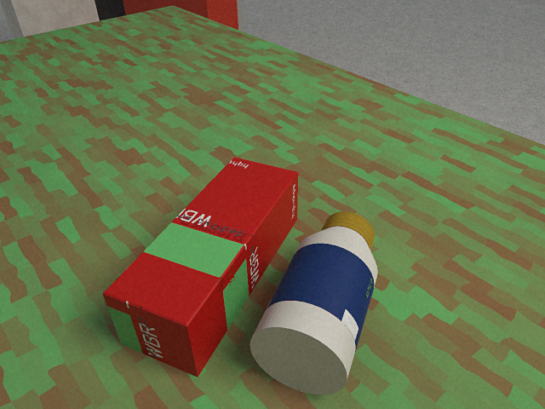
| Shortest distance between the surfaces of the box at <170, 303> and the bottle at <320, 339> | 2.0 cm |
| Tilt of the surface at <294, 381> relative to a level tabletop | 90° |
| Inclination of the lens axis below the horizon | 38° |
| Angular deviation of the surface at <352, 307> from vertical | 40° |
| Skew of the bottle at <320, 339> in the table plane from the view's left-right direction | 68° |
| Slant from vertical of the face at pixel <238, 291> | 0° |
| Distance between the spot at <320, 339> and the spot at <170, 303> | 6.8 cm |
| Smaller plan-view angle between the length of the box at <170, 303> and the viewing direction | 25° |
